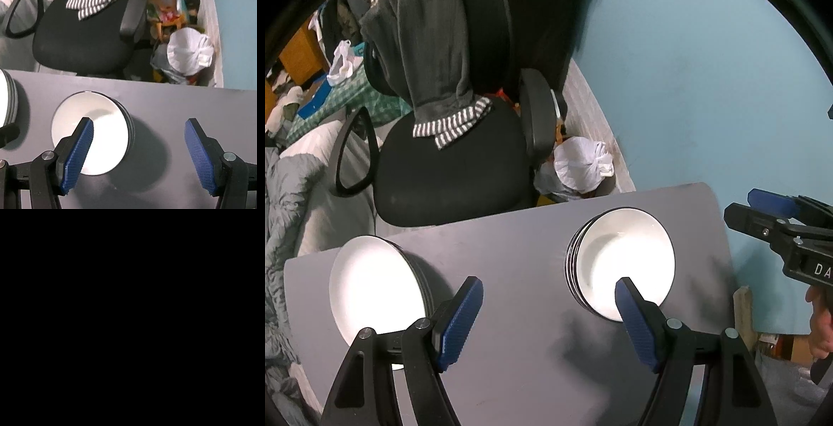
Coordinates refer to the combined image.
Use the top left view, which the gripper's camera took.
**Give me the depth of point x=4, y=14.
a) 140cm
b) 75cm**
b

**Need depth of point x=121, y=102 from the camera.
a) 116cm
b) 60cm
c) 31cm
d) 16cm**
c

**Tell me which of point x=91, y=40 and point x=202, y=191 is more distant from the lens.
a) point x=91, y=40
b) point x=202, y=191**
a

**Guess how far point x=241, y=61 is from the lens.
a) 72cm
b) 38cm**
b

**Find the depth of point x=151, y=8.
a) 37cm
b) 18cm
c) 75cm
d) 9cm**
c

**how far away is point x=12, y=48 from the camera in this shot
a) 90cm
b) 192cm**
a

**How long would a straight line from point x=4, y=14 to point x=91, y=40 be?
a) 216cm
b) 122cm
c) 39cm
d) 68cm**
d

